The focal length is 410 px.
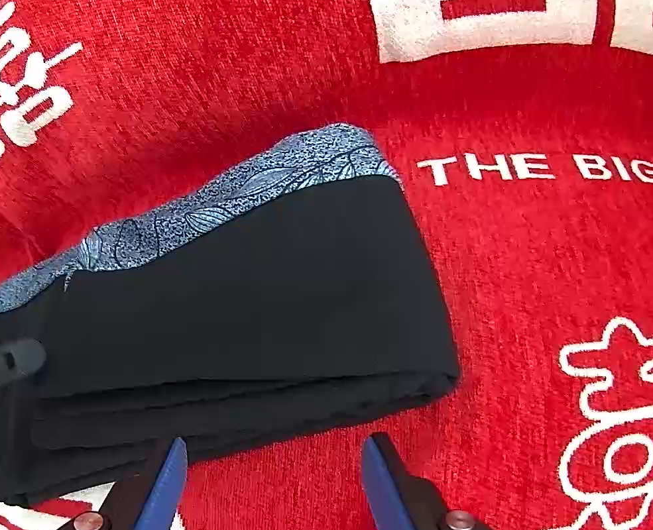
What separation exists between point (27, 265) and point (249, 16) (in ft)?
1.18

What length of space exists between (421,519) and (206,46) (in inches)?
10.20

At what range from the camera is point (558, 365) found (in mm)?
180

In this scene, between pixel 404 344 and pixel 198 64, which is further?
pixel 198 64

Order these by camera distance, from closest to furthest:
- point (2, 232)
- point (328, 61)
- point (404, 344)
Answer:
point (404, 344) → point (328, 61) → point (2, 232)

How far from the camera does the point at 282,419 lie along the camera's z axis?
0.567ft

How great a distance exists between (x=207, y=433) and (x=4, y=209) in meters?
0.31

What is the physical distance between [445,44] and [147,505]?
11.01 inches

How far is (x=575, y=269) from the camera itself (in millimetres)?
206

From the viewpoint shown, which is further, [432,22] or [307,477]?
[432,22]

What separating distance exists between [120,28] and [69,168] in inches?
5.25

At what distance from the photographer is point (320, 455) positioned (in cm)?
18.2

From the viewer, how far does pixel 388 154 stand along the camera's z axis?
0.930 feet

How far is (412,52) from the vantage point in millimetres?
235

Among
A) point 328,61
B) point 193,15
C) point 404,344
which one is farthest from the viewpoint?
point 328,61

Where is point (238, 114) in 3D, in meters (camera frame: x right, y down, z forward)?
(-0.058, -0.107, 0.269)

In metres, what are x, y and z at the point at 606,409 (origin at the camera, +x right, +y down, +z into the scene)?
(0.144, 0.063, 0.161)

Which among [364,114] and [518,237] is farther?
[364,114]

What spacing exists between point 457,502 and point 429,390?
0.177ft

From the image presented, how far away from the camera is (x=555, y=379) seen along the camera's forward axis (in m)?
0.18

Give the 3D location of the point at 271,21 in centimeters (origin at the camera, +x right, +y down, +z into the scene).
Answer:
(-2.7, -14.9, 21.4)

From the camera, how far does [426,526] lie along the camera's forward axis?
2.72 inches

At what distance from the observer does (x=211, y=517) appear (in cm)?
17.5
